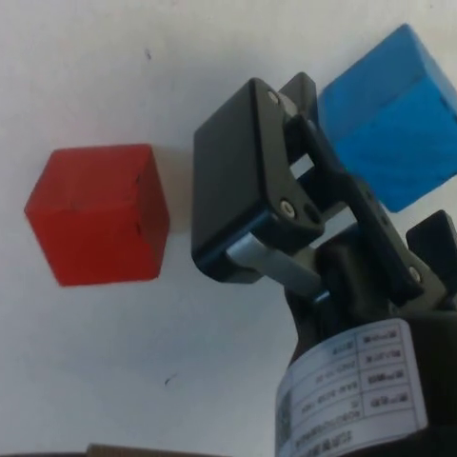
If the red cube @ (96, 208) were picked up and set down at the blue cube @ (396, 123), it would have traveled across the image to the right.
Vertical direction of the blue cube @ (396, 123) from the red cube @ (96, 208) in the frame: up
